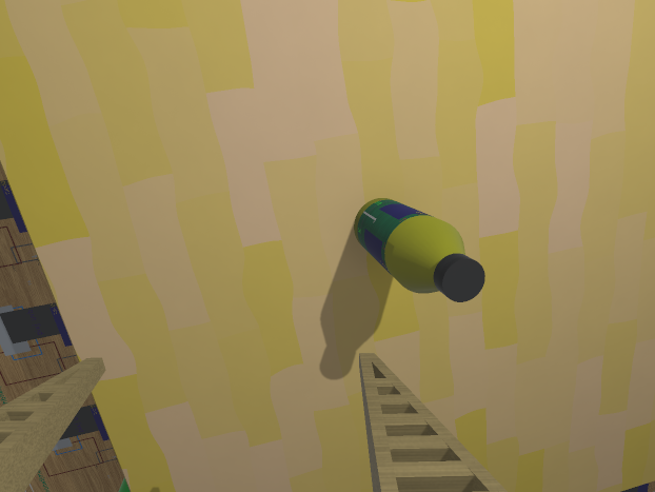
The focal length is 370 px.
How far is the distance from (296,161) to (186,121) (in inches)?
4.23

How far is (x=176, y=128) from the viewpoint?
1.124 ft

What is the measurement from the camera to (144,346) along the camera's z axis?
1.286 feet

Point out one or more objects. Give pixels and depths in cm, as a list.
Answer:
- bottle [418,250]: 26.6 cm

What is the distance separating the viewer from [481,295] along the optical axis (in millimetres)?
450

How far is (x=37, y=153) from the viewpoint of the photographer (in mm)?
328

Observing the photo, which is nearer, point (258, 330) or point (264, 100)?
point (264, 100)

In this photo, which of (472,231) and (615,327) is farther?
(615,327)

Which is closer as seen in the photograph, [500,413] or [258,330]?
[258,330]

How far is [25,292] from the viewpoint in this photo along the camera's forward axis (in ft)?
3.540

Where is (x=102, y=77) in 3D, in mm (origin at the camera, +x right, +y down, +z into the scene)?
(-196, -147, 322)

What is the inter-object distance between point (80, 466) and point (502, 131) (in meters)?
1.596

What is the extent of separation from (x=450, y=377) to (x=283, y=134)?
1.185 feet

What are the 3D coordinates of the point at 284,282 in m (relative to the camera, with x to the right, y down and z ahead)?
(-0.046, 0.040, 0.401)

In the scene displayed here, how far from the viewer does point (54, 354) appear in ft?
3.742

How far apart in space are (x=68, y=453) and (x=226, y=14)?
1.494 meters

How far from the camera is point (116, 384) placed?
0.397 m

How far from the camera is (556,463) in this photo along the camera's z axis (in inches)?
21.67
